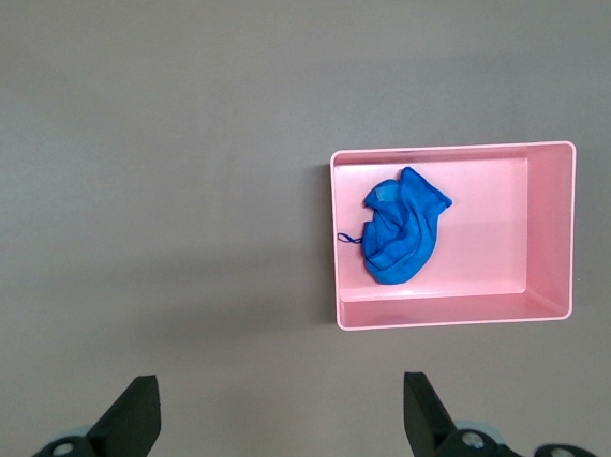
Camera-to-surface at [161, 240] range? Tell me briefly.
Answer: Depth: 65.1 cm.
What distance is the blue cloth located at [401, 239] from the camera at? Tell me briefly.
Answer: It's 61.9 cm away.
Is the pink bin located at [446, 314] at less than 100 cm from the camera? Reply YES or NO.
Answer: YES
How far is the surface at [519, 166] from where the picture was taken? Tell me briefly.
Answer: The camera is 63.2 cm from the surface at [519, 166].
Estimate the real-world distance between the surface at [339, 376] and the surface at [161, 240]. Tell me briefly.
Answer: Roughly 36.0 cm.
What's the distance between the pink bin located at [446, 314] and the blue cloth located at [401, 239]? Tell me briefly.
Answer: I get 12.5 cm.
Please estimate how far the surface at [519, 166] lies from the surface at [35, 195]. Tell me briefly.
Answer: I'd say 75.1 cm.
